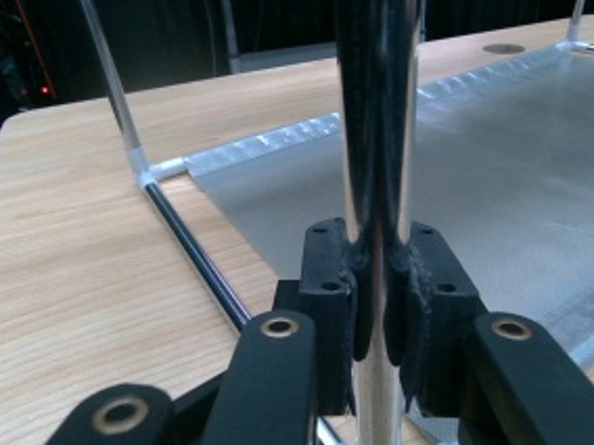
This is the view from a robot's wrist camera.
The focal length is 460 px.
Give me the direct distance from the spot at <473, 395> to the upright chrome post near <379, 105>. around 49 millimeters
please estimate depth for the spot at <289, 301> around 85 millimeters
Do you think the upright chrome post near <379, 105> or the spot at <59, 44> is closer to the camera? the upright chrome post near <379, 105>
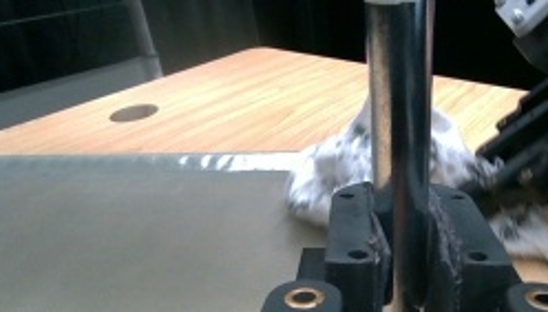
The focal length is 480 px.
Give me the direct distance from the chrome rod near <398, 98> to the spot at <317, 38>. around 1504 millimeters
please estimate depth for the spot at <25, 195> around 406 millimeters
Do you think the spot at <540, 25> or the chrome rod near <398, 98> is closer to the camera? the chrome rod near <398, 98>
